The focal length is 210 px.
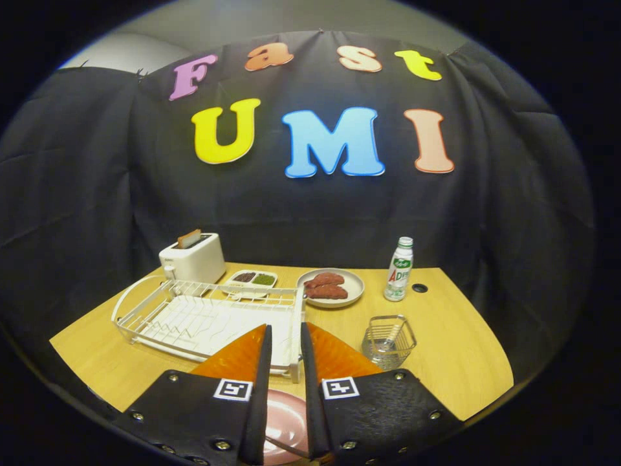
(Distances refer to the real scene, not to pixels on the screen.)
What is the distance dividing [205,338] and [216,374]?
0.413 meters

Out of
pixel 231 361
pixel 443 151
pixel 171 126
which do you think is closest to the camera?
pixel 231 361

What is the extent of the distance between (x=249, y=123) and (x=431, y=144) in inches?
27.83

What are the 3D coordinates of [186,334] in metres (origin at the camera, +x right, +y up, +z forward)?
(-0.285, -0.273, 0.381)

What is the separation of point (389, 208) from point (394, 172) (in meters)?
0.154

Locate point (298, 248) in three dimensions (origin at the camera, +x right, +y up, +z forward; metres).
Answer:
(-0.046, -0.070, 0.813)

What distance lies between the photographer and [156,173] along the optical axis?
30.35 inches

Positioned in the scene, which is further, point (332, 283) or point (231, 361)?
point (332, 283)

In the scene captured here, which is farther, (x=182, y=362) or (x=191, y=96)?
(x=191, y=96)

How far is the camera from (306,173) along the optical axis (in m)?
0.738

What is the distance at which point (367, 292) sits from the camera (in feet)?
2.030

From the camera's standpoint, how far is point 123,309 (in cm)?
42.7

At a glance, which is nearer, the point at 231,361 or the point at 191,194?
the point at 231,361

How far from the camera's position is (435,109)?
599 millimetres

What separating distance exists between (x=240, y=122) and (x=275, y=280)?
0.704 meters

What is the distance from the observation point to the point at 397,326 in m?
0.366

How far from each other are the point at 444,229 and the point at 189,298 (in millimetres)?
947

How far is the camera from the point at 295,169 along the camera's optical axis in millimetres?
738

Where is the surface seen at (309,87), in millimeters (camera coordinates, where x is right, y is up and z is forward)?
(17, 654, 643)

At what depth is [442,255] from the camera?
0.753 m

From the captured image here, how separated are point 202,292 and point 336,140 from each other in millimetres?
739

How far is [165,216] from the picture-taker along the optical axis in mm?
816

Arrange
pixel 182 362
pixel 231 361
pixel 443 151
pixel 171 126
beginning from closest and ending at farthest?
pixel 231 361, pixel 182 362, pixel 443 151, pixel 171 126
